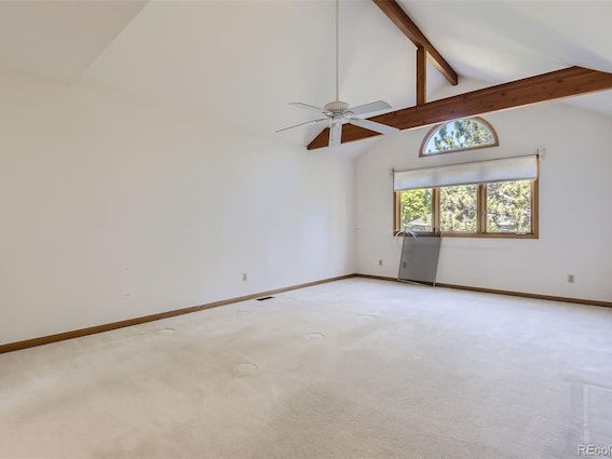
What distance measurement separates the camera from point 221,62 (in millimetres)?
3812

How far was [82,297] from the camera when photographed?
3602mm

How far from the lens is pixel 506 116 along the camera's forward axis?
548 cm

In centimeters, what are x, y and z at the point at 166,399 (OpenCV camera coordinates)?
(-94, 115, 231)

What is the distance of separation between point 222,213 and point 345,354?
109 inches

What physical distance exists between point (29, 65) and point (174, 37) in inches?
51.4

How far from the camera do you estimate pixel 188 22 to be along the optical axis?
10.5 ft

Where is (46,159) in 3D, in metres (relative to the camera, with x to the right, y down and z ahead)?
(-2.55, -0.69, 3.35)

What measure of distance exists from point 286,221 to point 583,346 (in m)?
4.15

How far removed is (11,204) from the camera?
10.4ft

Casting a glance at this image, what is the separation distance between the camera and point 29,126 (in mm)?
3249

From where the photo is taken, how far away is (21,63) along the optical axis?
3.05 meters

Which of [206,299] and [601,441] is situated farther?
[206,299]

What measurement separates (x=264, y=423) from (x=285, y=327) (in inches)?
72.5

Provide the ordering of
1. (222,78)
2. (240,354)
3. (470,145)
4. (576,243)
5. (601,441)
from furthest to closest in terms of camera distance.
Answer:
(470,145) → (576,243) → (222,78) → (240,354) → (601,441)

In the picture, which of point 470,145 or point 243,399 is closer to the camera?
point 243,399

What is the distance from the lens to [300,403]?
7.41 feet

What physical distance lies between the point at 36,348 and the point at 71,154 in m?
1.92

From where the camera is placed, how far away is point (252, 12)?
11.0 feet

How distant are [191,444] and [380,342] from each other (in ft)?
6.73

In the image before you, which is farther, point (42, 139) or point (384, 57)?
point (384, 57)

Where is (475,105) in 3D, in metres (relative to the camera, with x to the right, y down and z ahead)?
(2.13, -1.56, 4.35)

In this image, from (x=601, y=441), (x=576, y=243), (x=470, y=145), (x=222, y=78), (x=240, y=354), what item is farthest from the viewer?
(x=470, y=145)
